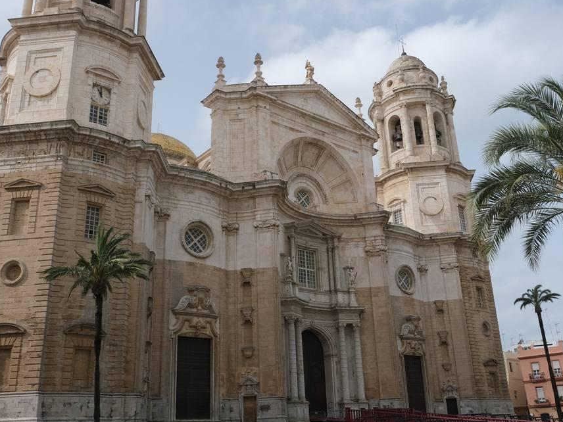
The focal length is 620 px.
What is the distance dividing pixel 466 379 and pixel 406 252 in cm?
873

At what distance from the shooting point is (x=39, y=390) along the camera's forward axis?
859 inches

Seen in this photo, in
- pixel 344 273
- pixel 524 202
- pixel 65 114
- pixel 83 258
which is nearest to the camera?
pixel 524 202

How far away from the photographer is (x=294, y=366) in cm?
3156

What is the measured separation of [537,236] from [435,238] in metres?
24.3

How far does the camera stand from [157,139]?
142 ft

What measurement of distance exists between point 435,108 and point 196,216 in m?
23.5

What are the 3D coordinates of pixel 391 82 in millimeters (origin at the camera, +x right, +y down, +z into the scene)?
(8490, -9963, 47523)

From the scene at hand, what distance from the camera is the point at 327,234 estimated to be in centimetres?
3617

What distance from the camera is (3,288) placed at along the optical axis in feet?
76.8

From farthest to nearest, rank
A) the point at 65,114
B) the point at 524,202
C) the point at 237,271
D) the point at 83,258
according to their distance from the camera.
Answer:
the point at 237,271 → the point at 65,114 → the point at 83,258 → the point at 524,202

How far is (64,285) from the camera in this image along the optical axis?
77.4 ft

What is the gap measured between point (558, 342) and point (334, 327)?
146 feet

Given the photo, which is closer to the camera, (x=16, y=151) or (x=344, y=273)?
(x=16, y=151)

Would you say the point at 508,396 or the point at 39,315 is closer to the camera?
the point at 39,315

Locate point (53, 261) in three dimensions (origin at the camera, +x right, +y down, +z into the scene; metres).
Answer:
(-8.63, 1.93, 23.51)

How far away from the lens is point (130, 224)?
26.1m

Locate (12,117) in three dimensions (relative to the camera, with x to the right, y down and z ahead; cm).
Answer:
(-1148, -401, 2648)

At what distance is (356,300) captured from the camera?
36.0 m

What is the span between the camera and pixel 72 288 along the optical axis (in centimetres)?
2185

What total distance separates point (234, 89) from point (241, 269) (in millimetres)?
10418

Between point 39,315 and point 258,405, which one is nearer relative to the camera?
point 39,315

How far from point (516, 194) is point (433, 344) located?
2522 centimetres
